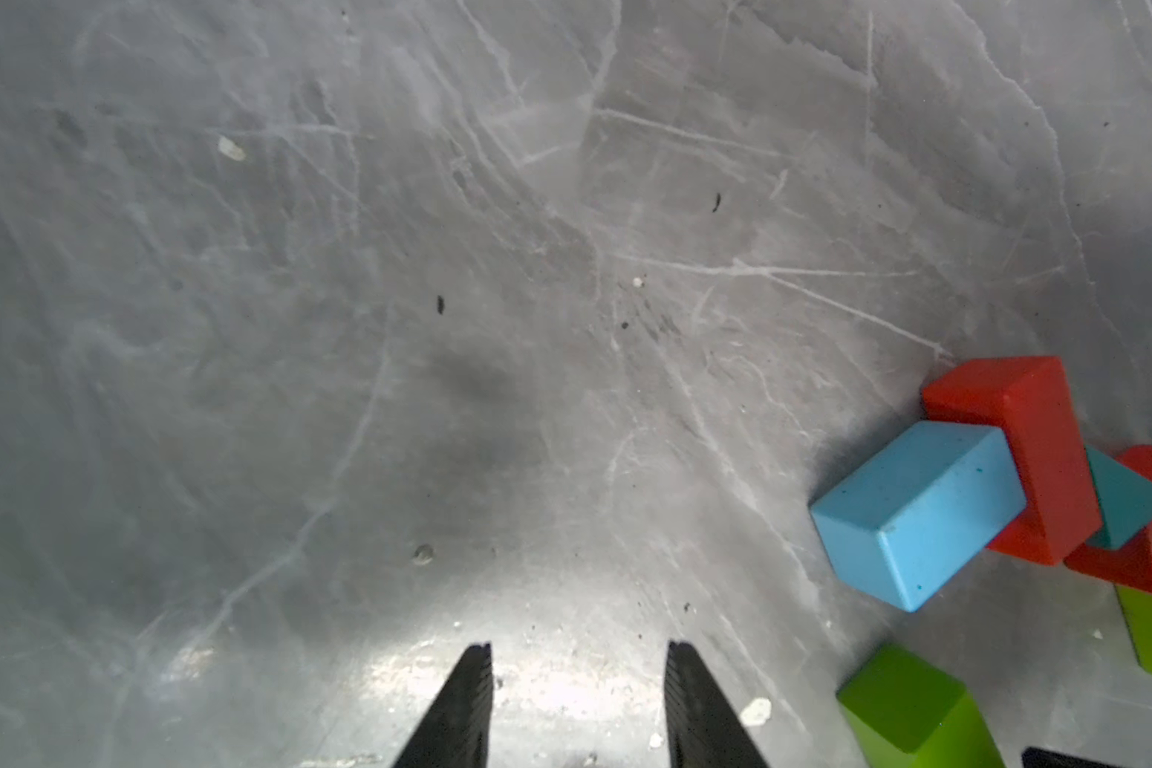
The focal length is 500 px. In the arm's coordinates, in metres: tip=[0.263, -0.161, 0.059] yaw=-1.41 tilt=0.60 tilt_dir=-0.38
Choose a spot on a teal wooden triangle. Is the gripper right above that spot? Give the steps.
Teal wooden triangle: pixel (1133, 500)
Where the gripper would land: (539, 580)
Offset right in the image ≈ 0.207 m
Offset up in the image ≈ 0.014 m
Image right, in the arm's axes = (cos(yaw), sin(yaw)) = (cos(-1.41), sin(-1.41)) = (0.160, -0.987)
Image up, in the arm's axes = (-sin(yaw), cos(yaw)) = (0.987, 0.160)
Move = offset right × image right + offset up × image up = 0.207 × (0.160, -0.987) + 0.014 × (0.987, 0.160) = (0.047, -0.202) m
Target = tip + move = (0.263, -0.161) + (0.047, -0.202) = (0.310, -0.363) m
Distance to move = √(0.047² + (-0.202)²) = 0.207 m
Lined up (within 0.02 m)? 0.207 ≥ 0.02, so no
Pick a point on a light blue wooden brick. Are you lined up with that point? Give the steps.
Light blue wooden brick: pixel (919, 509)
Where the gripper would land: (539, 580)
Offset right in the image ≈ 0.107 m
Offset up in the image ≈ 0.017 m
Image right, in the arm's axes = (cos(yaw), sin(yaw)) = (cos(-1.41), sin(-1.41)) = (0.160, -0.987)
Image up, in the arm's axes = (-sin(yaw), cos(yaw)) = (0.987, 0.160)
Move = offset right × image right + offset up × image up = 0.107 × (0.160, -0.987) + 0.017 × (0.987, 0.160) = (0.034, -0.103) m
Target = tip + move = (0.263, -0.161) + (0.034, -0.103) = (0.297, -0.264) m
Distance to move = √(0.034² + (-0.103)²) = 0.108 m
Lined up (within 0.02 m)? 0.108 ≥ 0.02, so no
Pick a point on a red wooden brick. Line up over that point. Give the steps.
Red wooden brick: pixel (1014, 394)
Where the gripper would land: (539, 580)
Offset right in the image ≈ 0.146 m
Offset up in the image ≈ 0.049 m
Image right, in the arm's axes = (cos(yaw), sin(yaw)) = (cos(-1.41), sin(-1.41)) = (0.160, -0.987)
Image up, in the arm's axes = (-sin(yaw), cos(yaw)) = (0.987, 0.160)
Move = offset right × image right + offset up × image up = 0.146 × (0.160, -0.987) + 0.049 × (0.987, 0.160) = (0.072, -0.136) m
Target = tip + move = (0.263, -0.161) + (0.072, -0.136) = (0.335, -0.297) m
Distance to move = √(0.072² + (-0.136)²) = 0.154 m
Lined up before moving (within 0.02 m)? 0.154 ≥ 0.02, so no
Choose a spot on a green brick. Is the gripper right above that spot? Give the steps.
Green brick: pixel (915, 720)
Where the gripper would land: (539, 580)
Offset right in the image ≈ 0.114 m
Offset up in the image ≈ -0.046 m
Image right, in the arm's axes = (cos(yaw), sin(yaw)) = (cos(-1.41), sin(-1.41)) = (0.160, -0.987)
Image up, in the arm's axes = (-sin(yaw), cos(yaw)) = (0.987, 0.160)
Move = offset right × image right + offset up × image up = 0.114 × (0.160, -0.987) + (-0.046) × (0.987, 0.160) = (-0.027, -0.120) m
Target = tip + move = (0.263, -0.161) + (-0.027, -0.120) = (0.236, -0.281) m
Distance to move = √((-0.027)² + (-0.120)²) = 0.123 m
Lined up (within 0.02 m)? 0.123 ≥ 0.02, so no
